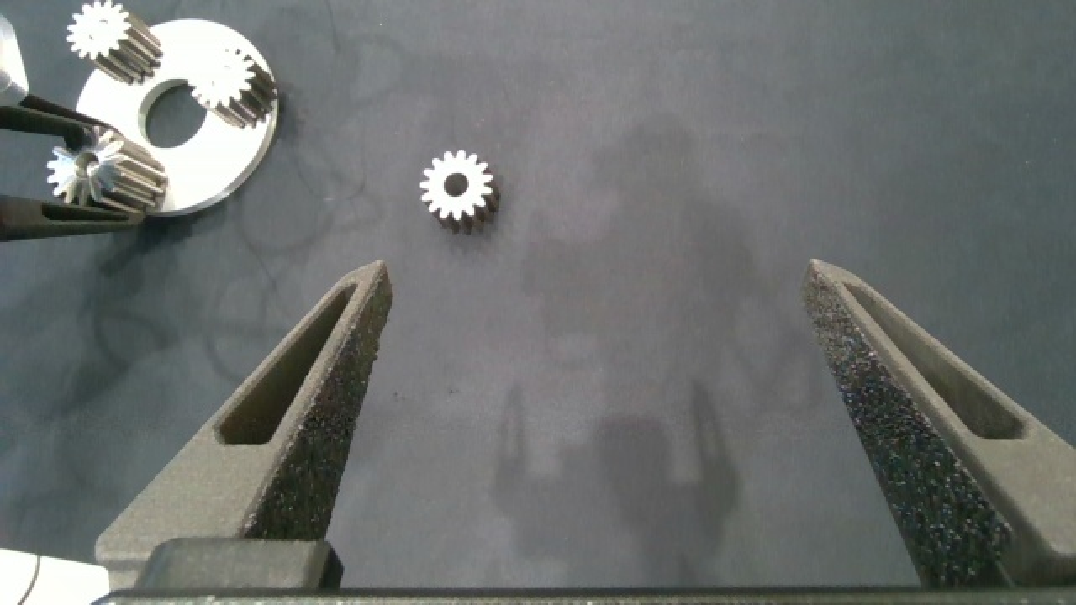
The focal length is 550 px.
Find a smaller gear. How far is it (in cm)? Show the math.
Location: (461, 195)
Endpoints: (432, 162), (488, 218)
Span in the image = √((488 − 432)² + (218 − 162)²) = 79 px
Real span ≈ 4.5 cm
Distance from the camera = focal length × real span / span in the image = 550 × 4.5 / 79 = 31.3 cm
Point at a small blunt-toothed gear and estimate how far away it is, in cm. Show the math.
Location: (232, 84)
Endpoints: (217, 115), (253, 61)
Span in the image = √((253 − 217)² + (115 − 61)²) = 65 px
Real span ≈ 4.0 cm
Distance from the camera = focal length × real span / span in the image = 550 × 4.0 / 65 = 33.8 cm
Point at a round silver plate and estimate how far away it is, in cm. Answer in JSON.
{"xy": [214, 160], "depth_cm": 34.4}
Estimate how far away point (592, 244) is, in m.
0.322
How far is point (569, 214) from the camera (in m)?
0.327
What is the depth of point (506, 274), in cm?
32.4
